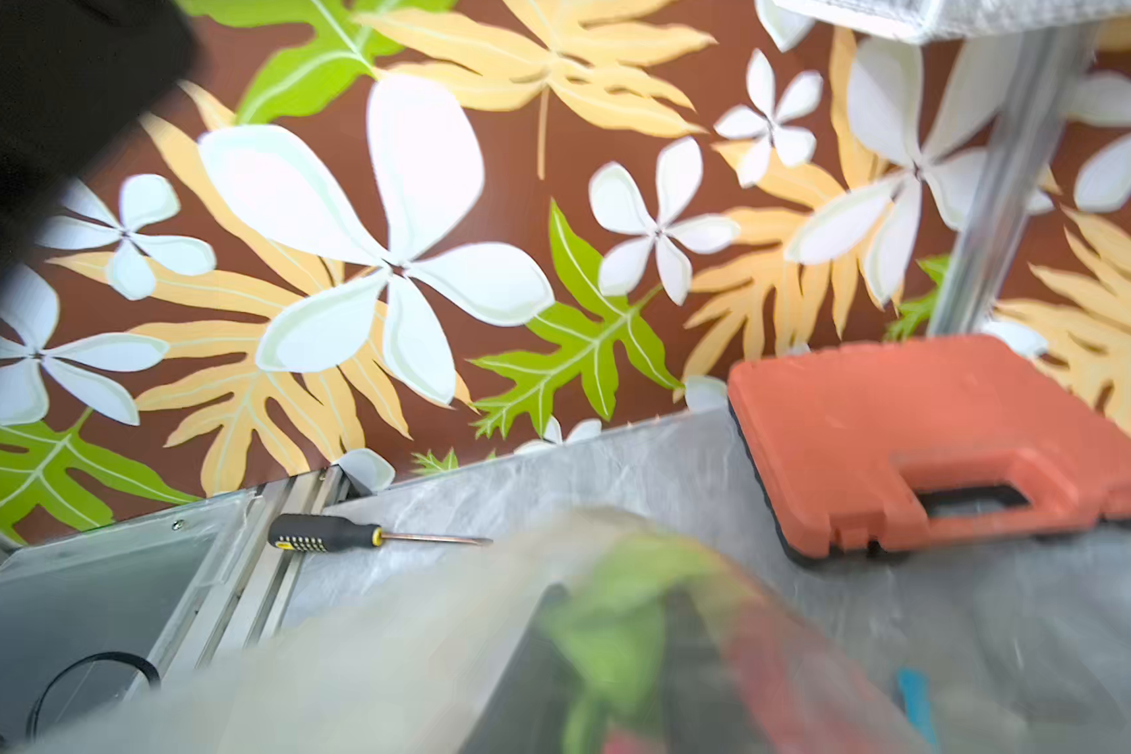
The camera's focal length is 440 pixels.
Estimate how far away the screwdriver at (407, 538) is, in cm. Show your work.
True size: about 19.1 cm
Opposite edges: (268, 530), (489, 543)
Size in pixels = sqrt((489 - 268)^2 + (543 - 530)^2) = 221 px
Distance from the camera = focal length * true size / size in pixels = 440 * 19.1 / 221 = 38.0 cm
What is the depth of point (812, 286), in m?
0.490
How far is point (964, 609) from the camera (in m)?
0.301
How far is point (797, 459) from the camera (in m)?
0.345
